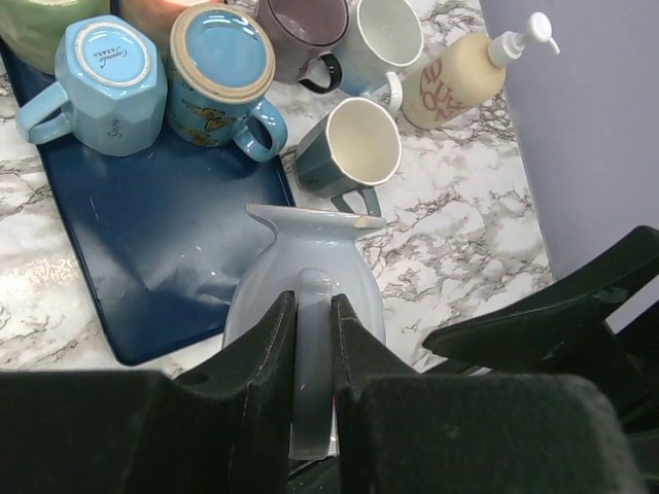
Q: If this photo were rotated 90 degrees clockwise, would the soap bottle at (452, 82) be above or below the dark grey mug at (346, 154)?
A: Below
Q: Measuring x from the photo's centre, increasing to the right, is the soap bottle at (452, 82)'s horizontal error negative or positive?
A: Positive
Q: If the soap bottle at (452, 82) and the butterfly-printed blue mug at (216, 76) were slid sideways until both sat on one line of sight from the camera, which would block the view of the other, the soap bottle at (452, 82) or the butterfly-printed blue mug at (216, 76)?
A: The butterfly-printed blue mug
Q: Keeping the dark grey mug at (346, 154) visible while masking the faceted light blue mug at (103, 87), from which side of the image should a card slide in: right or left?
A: Left
